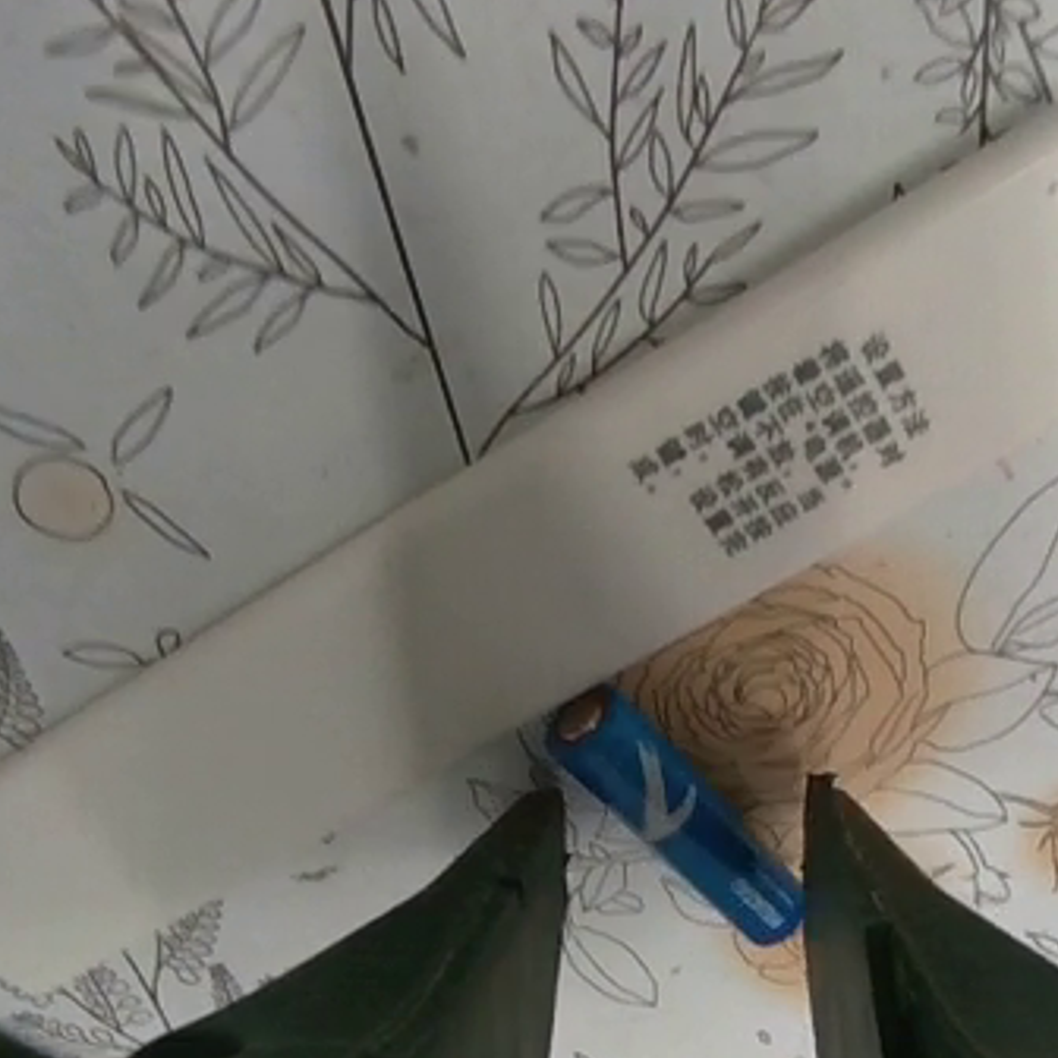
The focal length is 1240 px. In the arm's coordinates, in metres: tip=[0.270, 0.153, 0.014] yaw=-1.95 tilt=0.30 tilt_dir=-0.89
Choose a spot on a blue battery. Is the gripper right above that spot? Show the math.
Blue battery: at (606, 741)
Spot straight below the gripper: (682, 811)
Gap right in the image ~ -0.009 m
Gap up in the image ~ 0.015 m
Image right, in the arm's axes = (cos(yaw), sin(yaw)) = (cos(-1.95), sin(-1.95)) = (-0.370, -0.929)
Image up, in the arm's axes = (-sin(yaw), cos(yaw)) = (0.929, -0.370)
Move = gap right * image right + gap up * image up = -0.009 * (-0.370, -0.929) + 0.015 * (0.929, -0.370) = (0.017, 0.003) m
New position = tip + move = (0.270, 0.153) + (0.017, 0.003) = (0.287, 0.156) m
Length of the move = sqrt(0.017**2 + 0.003**2) = 0.017 m
Lined up (within 0.02 m)? 0.017 < 0.02, so yes
